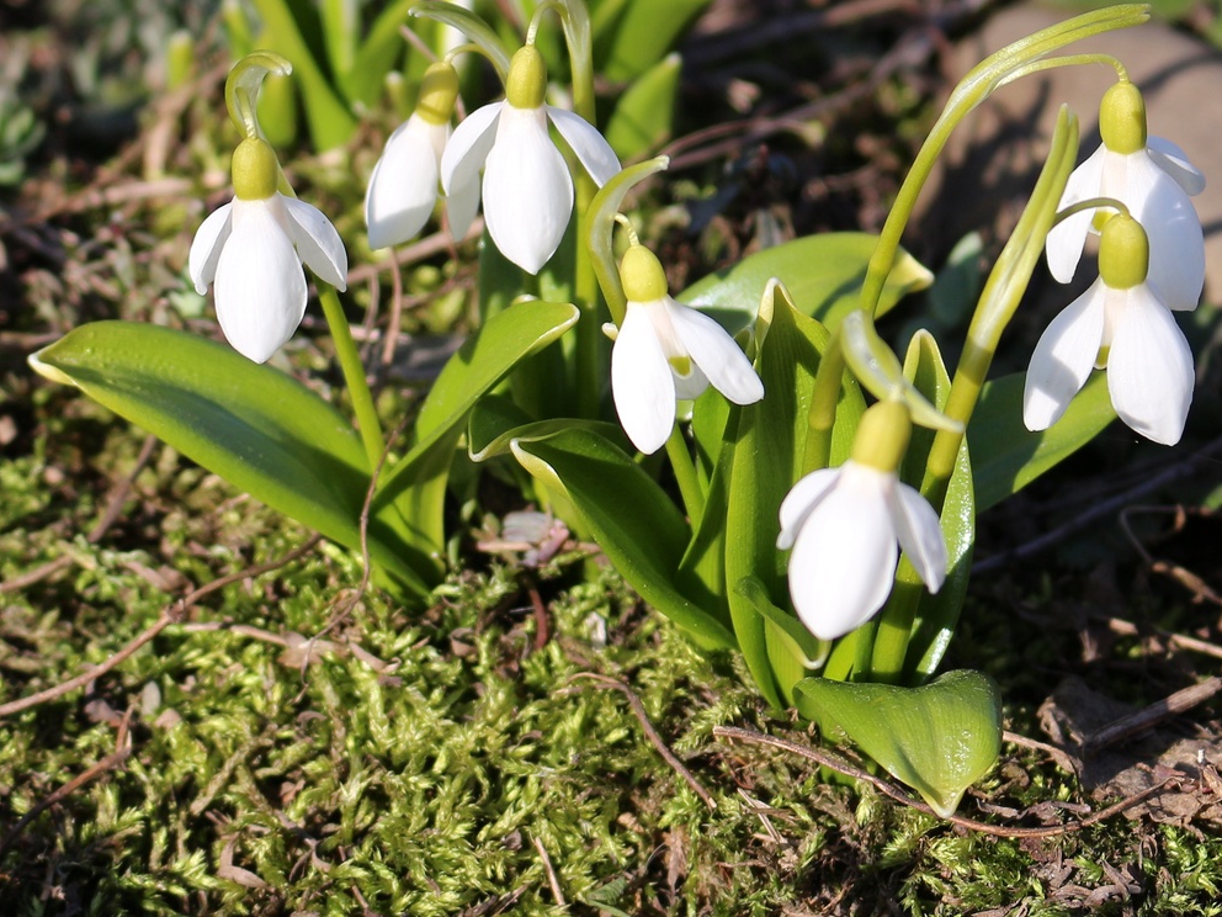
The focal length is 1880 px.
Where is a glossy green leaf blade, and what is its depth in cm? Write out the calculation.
Pixel: (228, 422)
Opposite edges: (70, 333), (425, 589)
Span in the image = sqrt((425 - 70)^2 + (589 - 333)^2) = 438 px
Actual span: about 5.3 cm
Distance = focal length * actual span / span in the image = 1880 * 5.3 / 438 = 22.7 cm
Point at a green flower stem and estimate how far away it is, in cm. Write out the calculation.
Pixel: (962, 107)
Opposite edges: (860, 308), (1114, 5)
Span in the image = sqrt((1114 - 860)^2 + (308 - 5)^2) = 395 px
Actual span: about 4.0 cm
Distance = focal length * actual span / span in the image = 1880 * 4.0 / 395 = 19.0 cm
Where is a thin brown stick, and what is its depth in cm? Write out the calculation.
Pixel: (926, 807)
Opposite edges: (712, 735), (1175, 788)
Span in the image = sqrt((1175 - 712)^2 + (788 - 735)^2) = 466 px
Actual span: about 5.4 cm
Distance = focal length * actual span / span in the image = 1880 * 5.4 / 466 = 21.8 cm
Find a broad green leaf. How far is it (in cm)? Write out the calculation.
Pixel: (765, 481)
Opposite edges: (761, 690), (785, 290)
Span in the image = sqrt((785 - 761)^2 + (690 - 290)^2) = 401 px
Actual span: about 4.5 cm
Distance = focal length * actual span / span in the image = 1880 * 4.5 / 401 = 21.1 cm
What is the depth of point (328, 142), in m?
0.320
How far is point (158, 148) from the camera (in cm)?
32.2
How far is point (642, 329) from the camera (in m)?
0.191
